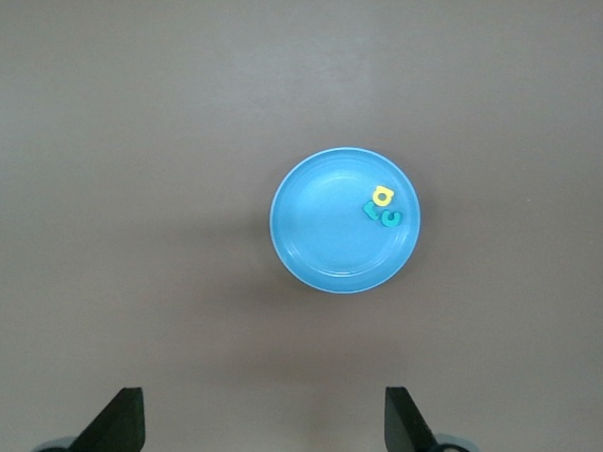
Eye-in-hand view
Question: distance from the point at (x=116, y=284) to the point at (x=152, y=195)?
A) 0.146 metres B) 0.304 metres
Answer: A) 0.146 metres

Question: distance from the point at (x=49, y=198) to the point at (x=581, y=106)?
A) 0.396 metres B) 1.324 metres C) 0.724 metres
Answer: C) 0.724 metres

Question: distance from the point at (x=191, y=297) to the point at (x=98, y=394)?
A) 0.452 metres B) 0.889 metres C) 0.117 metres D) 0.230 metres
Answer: D) 0.230 metres

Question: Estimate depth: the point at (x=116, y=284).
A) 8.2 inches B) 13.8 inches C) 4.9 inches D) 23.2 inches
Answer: D) 23.2 inches

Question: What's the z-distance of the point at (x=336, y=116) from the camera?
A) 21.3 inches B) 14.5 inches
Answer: A) 21.3 inches

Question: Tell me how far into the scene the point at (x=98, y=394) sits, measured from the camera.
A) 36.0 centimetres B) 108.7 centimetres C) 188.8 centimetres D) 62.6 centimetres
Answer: D) 62.6 centimetres

